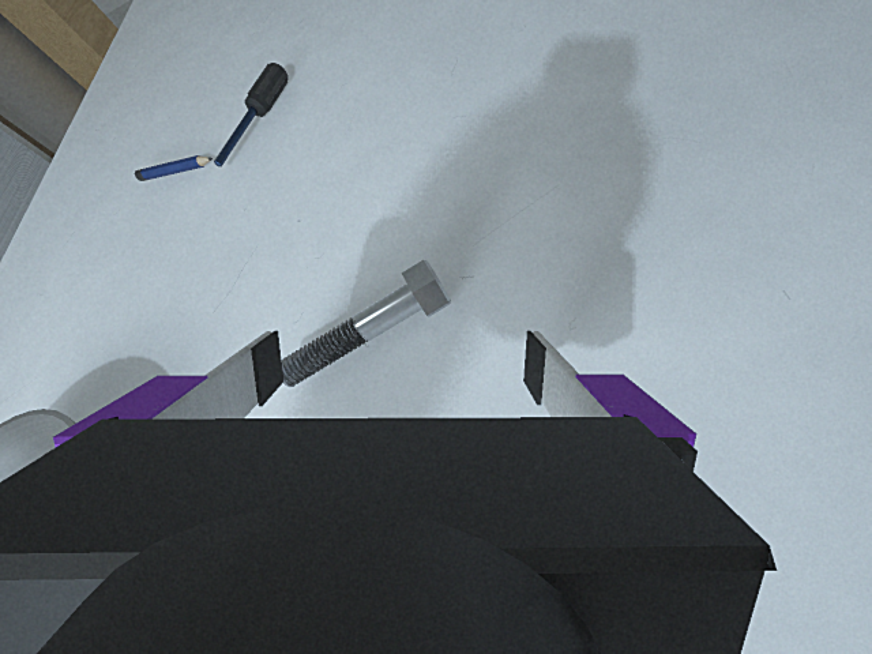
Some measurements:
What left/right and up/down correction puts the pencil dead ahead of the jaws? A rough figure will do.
Left 9 in; up 4 in
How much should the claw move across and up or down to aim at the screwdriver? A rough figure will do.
Left 6 in; up 6 in
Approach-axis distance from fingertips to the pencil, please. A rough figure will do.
10 in
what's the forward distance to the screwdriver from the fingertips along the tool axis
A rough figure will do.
10 in
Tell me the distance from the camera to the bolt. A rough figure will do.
8 in
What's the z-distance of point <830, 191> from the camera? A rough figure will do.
7 in
